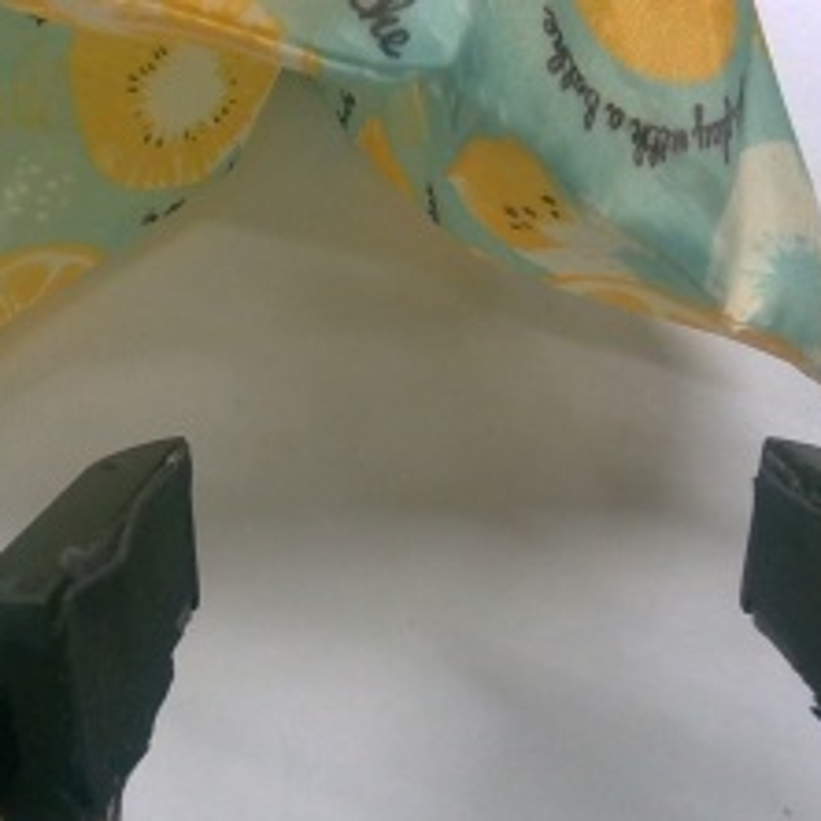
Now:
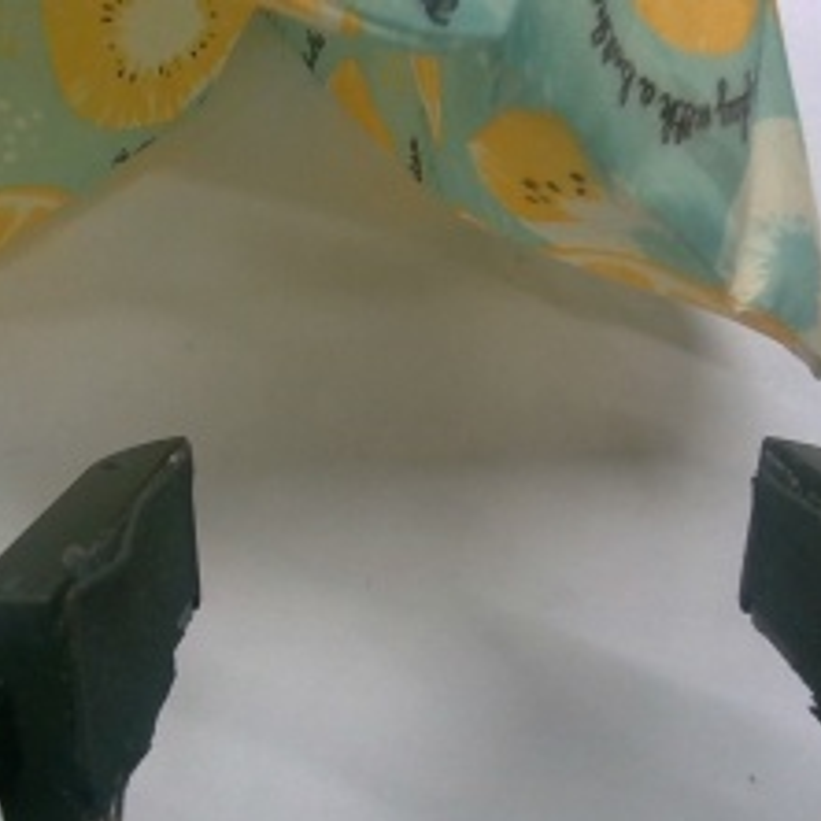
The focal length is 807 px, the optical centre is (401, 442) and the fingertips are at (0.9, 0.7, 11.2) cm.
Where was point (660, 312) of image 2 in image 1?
[668, 340]
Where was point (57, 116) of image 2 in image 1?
[86, 178]
